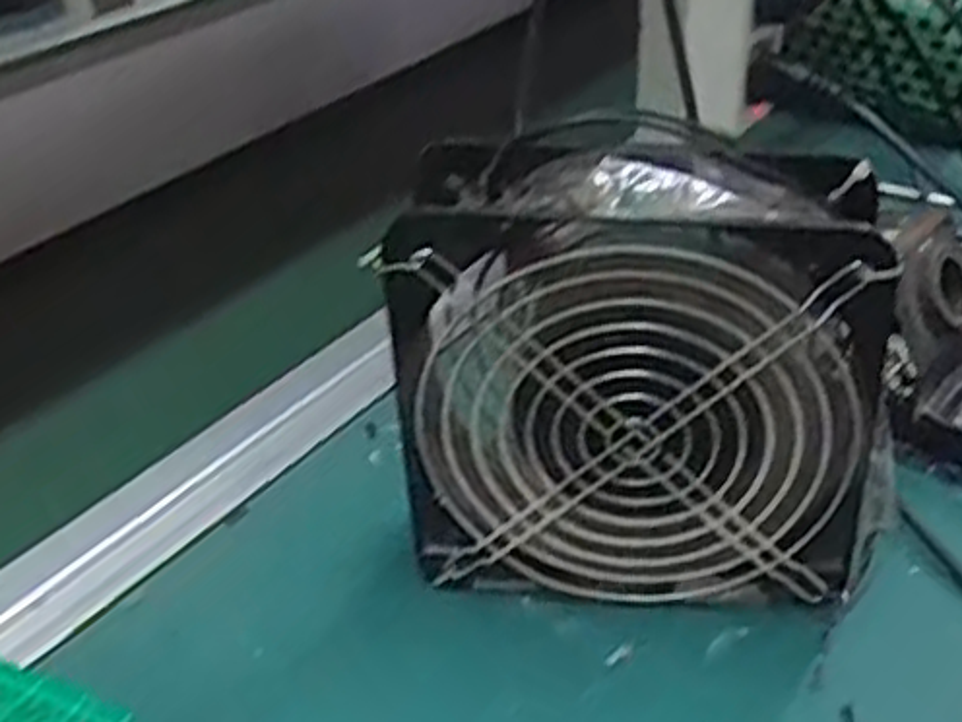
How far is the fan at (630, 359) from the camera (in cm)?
39.7
